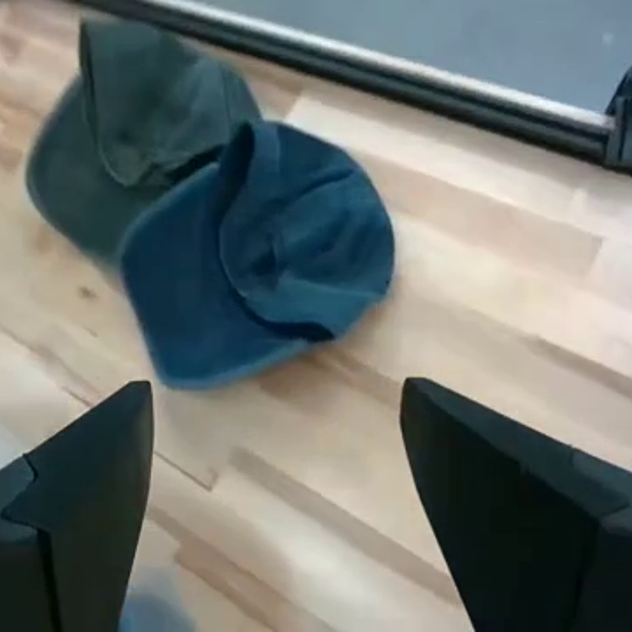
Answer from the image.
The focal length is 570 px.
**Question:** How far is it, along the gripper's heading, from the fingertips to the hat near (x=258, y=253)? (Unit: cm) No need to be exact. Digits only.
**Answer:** 37

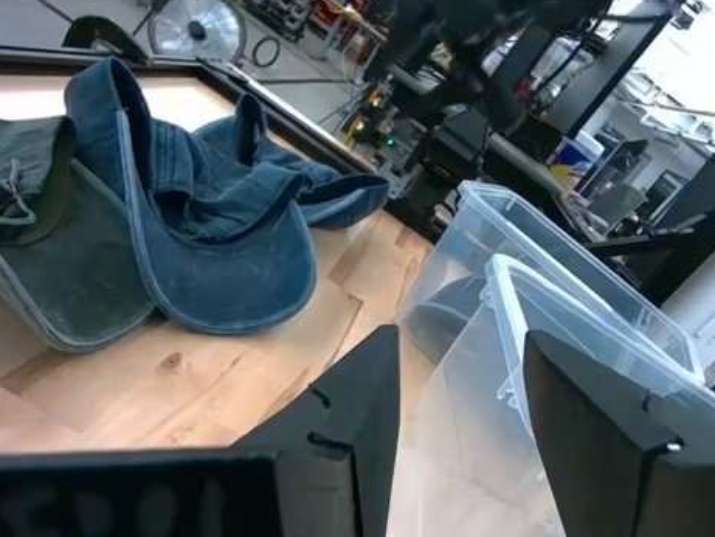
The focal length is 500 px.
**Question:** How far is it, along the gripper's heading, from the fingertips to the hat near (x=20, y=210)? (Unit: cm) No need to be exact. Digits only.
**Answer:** 7

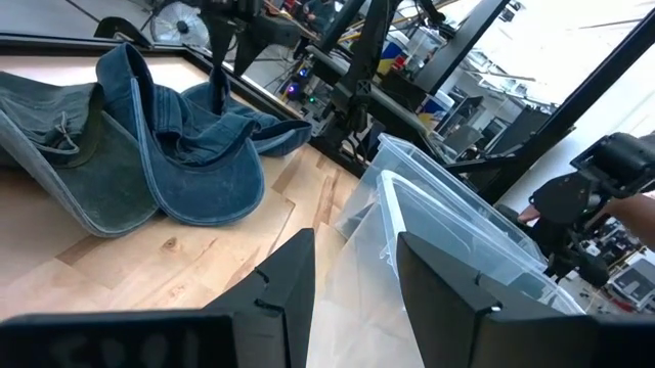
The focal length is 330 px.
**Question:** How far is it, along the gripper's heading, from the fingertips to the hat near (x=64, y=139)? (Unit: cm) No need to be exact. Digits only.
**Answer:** 8

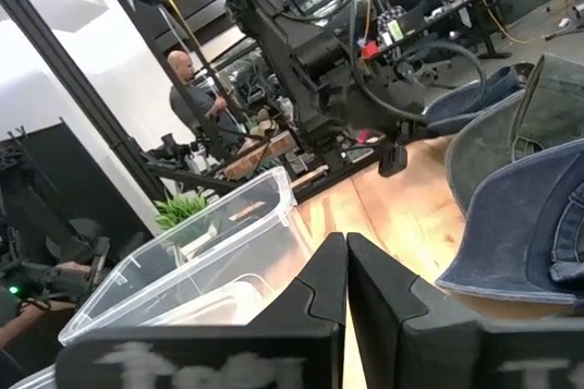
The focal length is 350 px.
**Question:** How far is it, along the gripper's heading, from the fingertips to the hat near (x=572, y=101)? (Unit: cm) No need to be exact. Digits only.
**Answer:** 32

